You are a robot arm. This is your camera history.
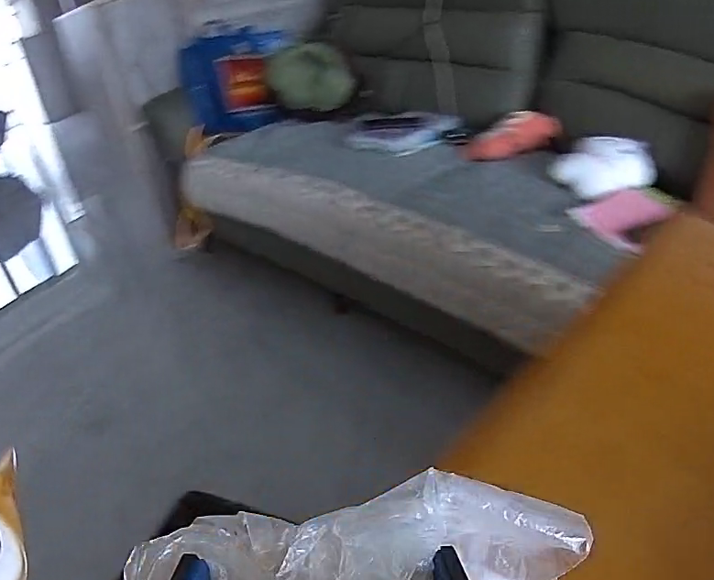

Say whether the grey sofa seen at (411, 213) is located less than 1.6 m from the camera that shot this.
Yes
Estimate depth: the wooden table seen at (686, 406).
0.30 m
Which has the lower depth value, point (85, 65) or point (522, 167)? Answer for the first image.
Point (522, 167)
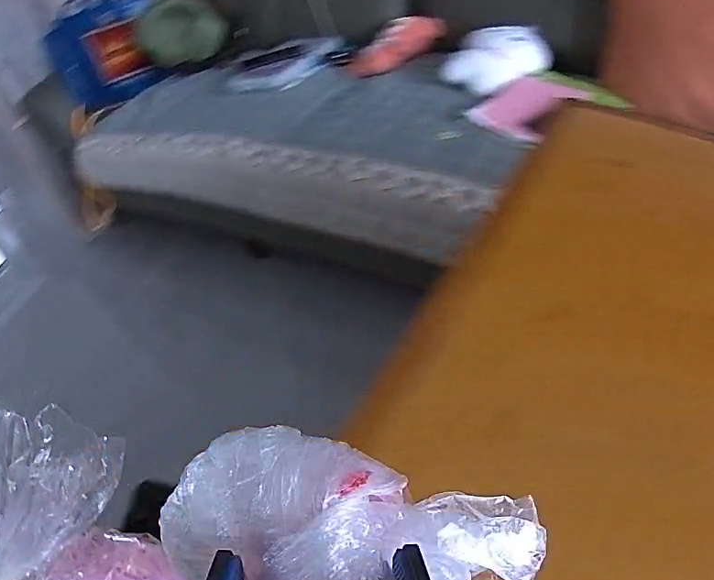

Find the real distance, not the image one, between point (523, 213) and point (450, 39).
1.00 m
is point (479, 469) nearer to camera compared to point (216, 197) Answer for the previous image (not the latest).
Yes
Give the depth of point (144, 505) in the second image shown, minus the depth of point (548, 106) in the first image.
-0.53 m
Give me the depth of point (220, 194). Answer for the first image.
1.48 m
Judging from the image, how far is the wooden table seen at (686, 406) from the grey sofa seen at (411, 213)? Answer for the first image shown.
0.80 m
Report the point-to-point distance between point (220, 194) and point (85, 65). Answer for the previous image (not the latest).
0.75 m
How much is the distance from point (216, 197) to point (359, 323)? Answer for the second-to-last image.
0.52 m
